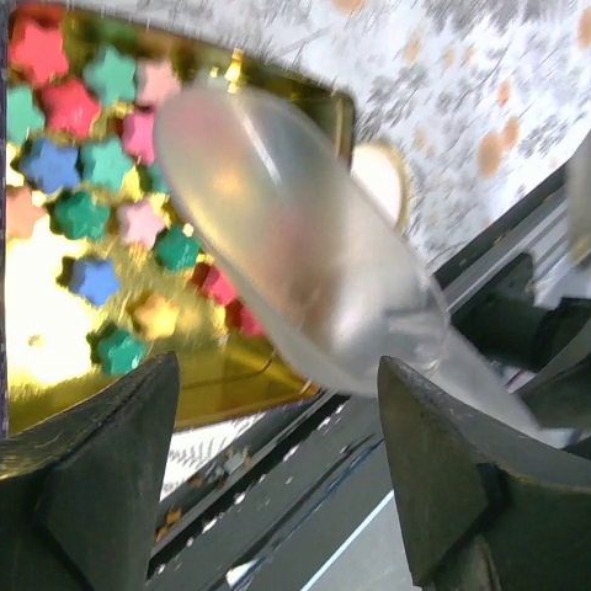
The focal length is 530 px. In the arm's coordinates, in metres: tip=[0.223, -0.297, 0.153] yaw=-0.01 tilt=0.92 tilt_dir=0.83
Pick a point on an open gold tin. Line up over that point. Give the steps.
Open gold tin: at (56, 397)
Spot straight below the gripper: (94, 291)
Error right in the image: about -0.017 m
Error up in the image: about -0.052 m
Image right, in the arm's axes = (cos(yaw), sin(yaw)) = (cos(-0.01), sin(-0.01)) = (1.000, -0.010)
Image up, in the arm's axes = (-sin(yaw), cos(yaw)) = (0.010, 1.000)
Move = error right * image right + error up * image up = -0.017 * (1.000, -0.010) + (-0.052) * (0.010, 1.000) = (-0.018, -0.052) m
New position = tip + move = (0.223, -0.297) + (-0.018, -0.052) = (0.205, -0.349) m
Length of the move = sqrt((-0.018)^2 + (-0.052)^2) = 0.055 m
Lined up already (within 0.02 m)? 0.055 >= 0.02, so no
